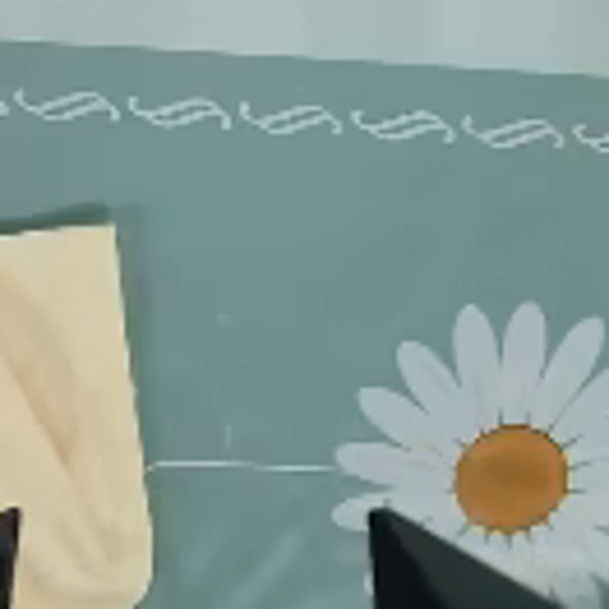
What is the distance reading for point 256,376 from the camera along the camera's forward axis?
1.163 feet

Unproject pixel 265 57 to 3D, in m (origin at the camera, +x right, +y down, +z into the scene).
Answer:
(-0.013, -0.078, 0.336)

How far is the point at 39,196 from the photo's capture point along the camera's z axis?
33.6 centimetres

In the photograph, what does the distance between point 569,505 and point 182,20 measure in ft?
0.682

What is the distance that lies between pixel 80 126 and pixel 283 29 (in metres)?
0.071

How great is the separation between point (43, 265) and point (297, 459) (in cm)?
10.8

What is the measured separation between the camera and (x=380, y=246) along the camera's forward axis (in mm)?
351

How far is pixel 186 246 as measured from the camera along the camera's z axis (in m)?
0.344

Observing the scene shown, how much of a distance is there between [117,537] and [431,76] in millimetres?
185

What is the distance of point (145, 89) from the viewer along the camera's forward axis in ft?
1.094

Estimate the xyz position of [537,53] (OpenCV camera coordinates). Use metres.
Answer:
(0.072, -0.079, 0.345)

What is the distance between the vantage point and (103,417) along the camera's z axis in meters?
0.350

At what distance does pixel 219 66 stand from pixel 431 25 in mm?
67

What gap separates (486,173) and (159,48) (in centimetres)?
11.2

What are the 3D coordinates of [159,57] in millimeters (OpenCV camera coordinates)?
(-46, -78, 332)

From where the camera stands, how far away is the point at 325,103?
1.117 ft

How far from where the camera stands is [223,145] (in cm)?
33.9

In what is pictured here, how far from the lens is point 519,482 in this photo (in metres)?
0.371
